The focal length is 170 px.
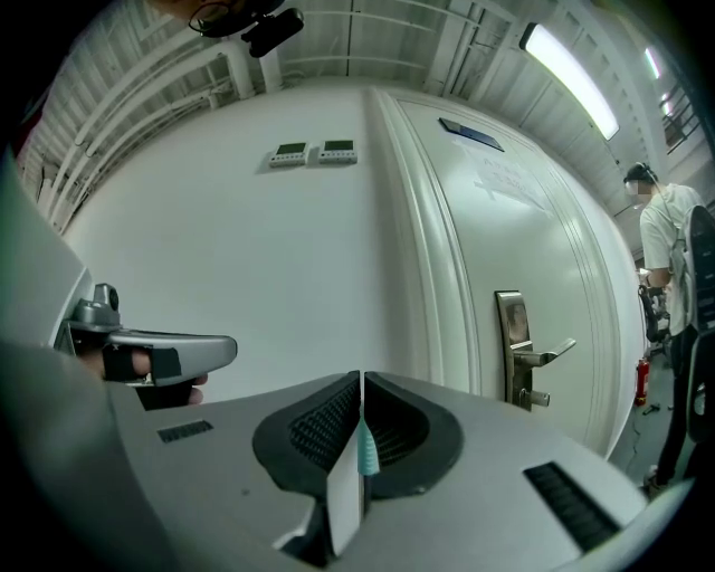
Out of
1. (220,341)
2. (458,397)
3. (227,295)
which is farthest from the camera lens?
(227,295)

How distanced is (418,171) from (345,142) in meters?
0.187

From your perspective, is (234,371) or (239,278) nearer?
(234,371)

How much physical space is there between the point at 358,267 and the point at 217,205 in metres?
0.331

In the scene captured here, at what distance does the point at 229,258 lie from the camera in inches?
9.46

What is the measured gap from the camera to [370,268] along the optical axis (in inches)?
10.14

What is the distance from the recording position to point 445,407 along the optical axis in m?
0.057

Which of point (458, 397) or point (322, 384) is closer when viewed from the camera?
point (458, 397)

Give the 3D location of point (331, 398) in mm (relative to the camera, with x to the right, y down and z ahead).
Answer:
(-15, 54, 72)

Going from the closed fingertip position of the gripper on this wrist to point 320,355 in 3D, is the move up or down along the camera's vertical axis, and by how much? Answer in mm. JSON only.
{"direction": "down", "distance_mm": 40}

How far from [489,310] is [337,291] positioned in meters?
0.268

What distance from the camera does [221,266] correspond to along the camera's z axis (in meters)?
0.235

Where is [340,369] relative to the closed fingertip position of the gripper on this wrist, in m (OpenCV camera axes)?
(-0.022, 0.057, 0.105)

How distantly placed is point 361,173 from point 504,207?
0.384 m

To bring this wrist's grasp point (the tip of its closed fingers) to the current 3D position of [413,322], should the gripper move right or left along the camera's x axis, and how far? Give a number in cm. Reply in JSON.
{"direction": "right", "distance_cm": 8.1}

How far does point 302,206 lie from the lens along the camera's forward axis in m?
0.281

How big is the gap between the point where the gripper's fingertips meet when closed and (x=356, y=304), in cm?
13.6

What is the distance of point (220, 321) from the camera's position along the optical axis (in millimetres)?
210

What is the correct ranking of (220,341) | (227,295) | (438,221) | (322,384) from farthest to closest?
1. (438,221)
2. (227,295)
3. (220,341)
4. (322,384)

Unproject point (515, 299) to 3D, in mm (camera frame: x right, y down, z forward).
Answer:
(296, 25, 259)

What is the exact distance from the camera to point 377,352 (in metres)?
0.222

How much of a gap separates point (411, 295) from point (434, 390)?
0.576ft

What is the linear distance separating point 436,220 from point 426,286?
152mm

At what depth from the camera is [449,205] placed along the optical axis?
320mm

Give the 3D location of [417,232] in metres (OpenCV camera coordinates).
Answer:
(0.085, -0.083, 0.247)

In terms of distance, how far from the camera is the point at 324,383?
0.087 m

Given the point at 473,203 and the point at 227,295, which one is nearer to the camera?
the point at 227,295
